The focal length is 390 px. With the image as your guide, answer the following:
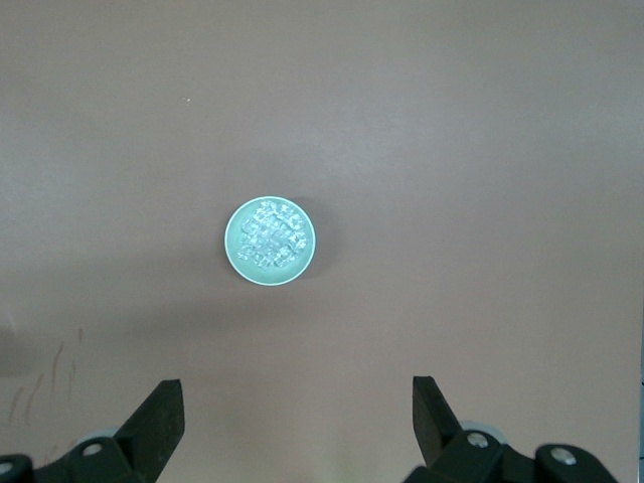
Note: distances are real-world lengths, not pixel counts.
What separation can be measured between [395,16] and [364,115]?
0.156 m

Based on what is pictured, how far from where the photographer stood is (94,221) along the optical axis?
609 mm

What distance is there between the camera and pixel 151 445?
12.0 cm

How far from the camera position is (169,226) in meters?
0.618

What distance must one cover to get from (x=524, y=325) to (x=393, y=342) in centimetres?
23.4

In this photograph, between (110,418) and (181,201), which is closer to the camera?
(181,201)

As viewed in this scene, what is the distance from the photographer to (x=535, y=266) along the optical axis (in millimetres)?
666

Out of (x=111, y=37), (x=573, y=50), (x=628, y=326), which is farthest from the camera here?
(x=628, y=326)

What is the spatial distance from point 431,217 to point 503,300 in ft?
0.644

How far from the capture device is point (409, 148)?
2.048 feet

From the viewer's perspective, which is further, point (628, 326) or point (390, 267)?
point (628, 326)

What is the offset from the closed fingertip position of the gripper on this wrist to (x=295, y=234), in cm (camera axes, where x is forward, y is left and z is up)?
(44.5, 3.4, 7.2)

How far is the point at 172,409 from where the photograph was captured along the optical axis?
0.139 metres

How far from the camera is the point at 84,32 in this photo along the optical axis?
568mm

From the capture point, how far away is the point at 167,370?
0.649 m

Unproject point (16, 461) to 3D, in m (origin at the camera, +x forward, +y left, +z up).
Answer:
(0.098, 0.078, -0.055)

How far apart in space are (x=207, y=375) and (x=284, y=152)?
0.393 m

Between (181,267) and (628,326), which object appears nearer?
(181,267)

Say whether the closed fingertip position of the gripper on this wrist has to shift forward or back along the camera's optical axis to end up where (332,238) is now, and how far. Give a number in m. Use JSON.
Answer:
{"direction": "forward", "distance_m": 0.473}

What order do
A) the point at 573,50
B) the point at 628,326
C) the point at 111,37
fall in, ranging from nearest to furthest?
the point at 111,37
the point at 573,50
the point at 628,326

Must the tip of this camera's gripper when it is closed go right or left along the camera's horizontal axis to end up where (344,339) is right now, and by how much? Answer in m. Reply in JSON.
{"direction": "right", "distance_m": 0.045}

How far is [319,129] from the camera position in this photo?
612mm

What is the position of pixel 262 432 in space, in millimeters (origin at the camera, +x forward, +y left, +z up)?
(676, 108, -330)

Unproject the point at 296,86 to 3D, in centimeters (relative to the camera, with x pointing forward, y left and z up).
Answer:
(60.0, 4.3, 24.3)

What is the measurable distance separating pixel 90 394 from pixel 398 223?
0.590 metres

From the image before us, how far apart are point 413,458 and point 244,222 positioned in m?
0.520

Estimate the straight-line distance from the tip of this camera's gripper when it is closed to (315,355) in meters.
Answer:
0.516
